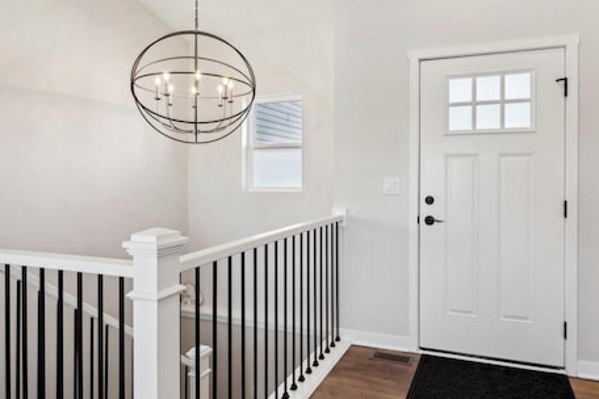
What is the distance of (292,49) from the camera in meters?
4.23

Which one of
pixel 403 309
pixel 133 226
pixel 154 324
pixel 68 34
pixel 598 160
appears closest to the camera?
pixel 154 324

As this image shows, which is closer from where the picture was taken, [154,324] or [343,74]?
[154,324]

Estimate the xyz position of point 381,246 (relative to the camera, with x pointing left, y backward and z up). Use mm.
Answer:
(-592, -2854, -327)

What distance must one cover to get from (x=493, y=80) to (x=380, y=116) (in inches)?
30.9

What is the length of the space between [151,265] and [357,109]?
6.51ft

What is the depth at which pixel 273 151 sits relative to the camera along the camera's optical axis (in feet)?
14.7

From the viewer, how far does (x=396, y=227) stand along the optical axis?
2799 mm

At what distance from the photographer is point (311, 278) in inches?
116

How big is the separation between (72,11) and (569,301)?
175 inches

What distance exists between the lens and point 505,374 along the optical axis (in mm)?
2407

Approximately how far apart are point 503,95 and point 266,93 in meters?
2.67

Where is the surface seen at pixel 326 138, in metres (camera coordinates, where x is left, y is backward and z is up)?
(-0.29, -4.11, 0.64)

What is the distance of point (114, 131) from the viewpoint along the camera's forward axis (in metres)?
4.10

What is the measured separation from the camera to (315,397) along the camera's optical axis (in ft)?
7.53

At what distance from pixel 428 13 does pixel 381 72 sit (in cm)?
51

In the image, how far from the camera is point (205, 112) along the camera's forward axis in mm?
4848

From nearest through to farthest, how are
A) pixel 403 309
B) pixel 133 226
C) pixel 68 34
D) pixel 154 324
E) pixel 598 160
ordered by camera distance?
pixel 154 324 < pixel 598 160 < pixel 403 309 < pixel 68 34 < pixel 133 226

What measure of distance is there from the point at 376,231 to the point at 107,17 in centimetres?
323

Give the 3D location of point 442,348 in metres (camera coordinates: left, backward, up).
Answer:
(-0.97, -2.70, -1.00)

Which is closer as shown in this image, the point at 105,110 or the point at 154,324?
the point at 154,324

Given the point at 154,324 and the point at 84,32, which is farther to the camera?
the point at 84,32

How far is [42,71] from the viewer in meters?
3.49
